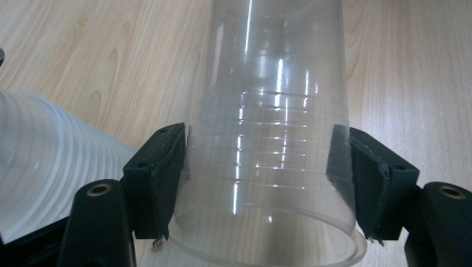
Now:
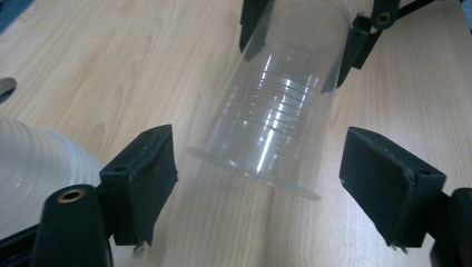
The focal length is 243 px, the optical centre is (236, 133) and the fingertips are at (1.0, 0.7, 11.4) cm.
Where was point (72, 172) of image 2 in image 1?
[70, 143]
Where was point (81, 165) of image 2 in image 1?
[79, 135]
